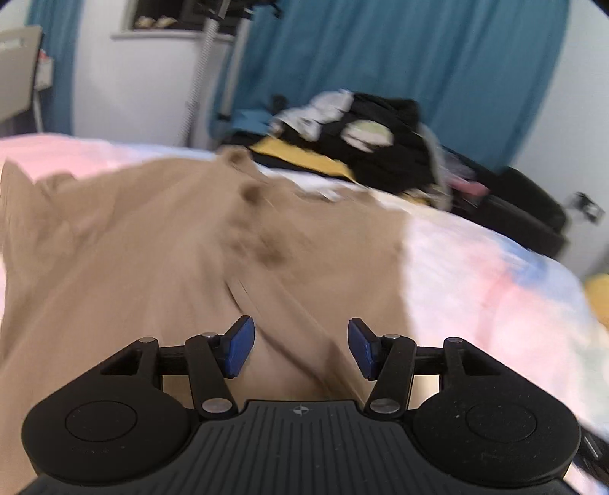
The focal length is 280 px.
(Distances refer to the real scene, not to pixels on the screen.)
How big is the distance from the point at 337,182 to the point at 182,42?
1234mm

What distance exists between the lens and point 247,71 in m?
1.08

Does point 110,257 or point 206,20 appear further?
point 206,20

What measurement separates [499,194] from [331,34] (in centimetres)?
123.1

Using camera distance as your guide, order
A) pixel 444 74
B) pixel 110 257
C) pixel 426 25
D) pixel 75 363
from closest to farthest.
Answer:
pixel 75 363
pixel 110 257
pixel 426 25
pixel 444 74

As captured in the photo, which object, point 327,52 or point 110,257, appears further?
point 327,52

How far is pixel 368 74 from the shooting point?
3.720 feet

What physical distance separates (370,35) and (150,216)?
1319mm

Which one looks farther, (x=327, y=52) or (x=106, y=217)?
(x=327, y=52)

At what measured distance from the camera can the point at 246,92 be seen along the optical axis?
1.15 m

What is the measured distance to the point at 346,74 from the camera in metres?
1.13

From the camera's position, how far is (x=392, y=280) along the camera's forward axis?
11.47 inches

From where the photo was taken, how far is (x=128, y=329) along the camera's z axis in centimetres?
17.0

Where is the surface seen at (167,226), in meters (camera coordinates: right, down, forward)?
(-0.125, -0.027, 0.247)

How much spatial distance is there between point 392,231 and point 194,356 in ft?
0.97

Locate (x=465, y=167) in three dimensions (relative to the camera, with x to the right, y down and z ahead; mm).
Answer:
(865, -462, 1265)

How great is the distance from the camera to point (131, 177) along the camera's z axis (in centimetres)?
26.7

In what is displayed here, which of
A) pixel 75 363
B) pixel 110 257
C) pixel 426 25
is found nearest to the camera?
pixel 75 363

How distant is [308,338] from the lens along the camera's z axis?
0.628 feet

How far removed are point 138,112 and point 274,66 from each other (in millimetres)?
746

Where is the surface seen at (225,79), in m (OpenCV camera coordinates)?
(-0.275, -0.648, 0.881)

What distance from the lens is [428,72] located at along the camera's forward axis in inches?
43.21

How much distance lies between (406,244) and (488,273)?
0.16 m
